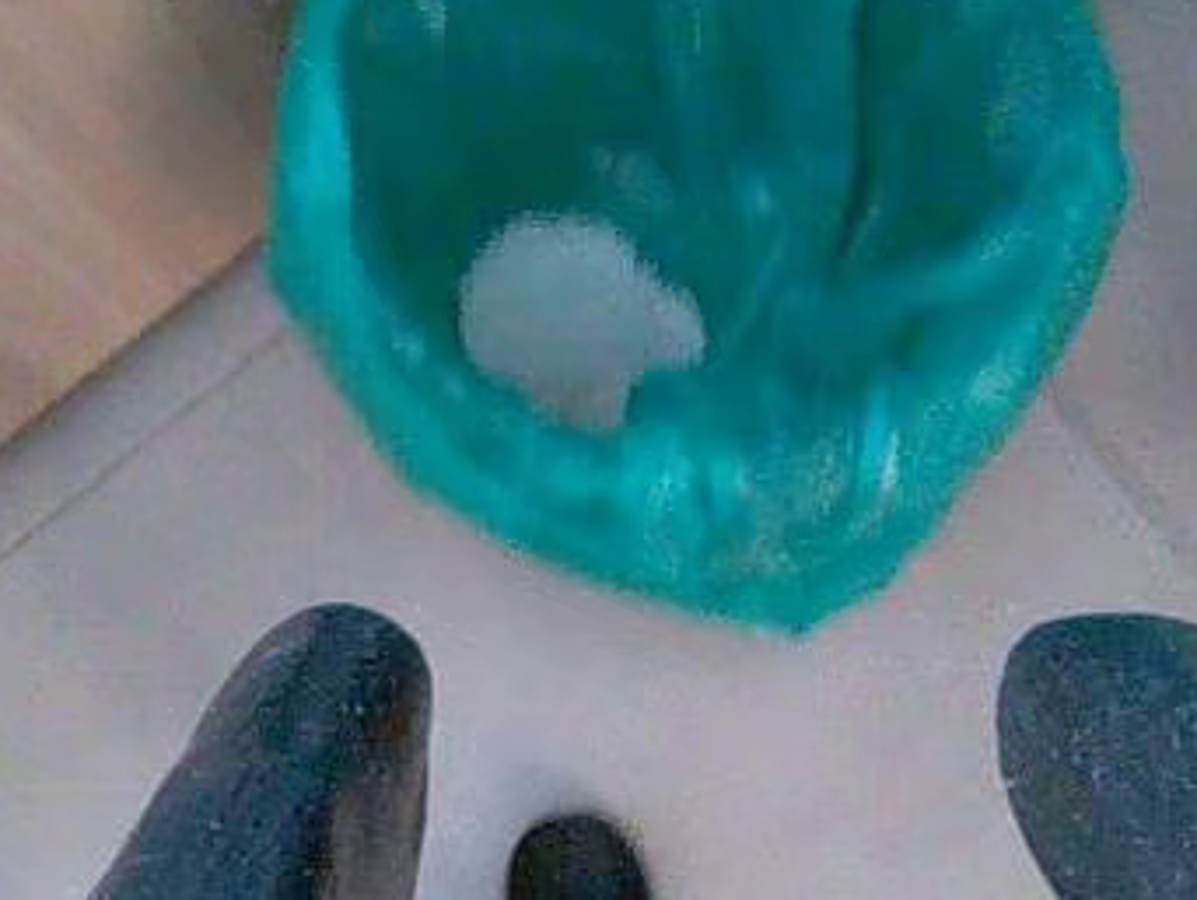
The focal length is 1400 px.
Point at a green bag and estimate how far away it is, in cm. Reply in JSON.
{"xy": [694, 201], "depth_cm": 61.0}
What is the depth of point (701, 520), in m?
0.481
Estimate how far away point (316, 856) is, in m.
0.068
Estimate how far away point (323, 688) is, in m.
0.085
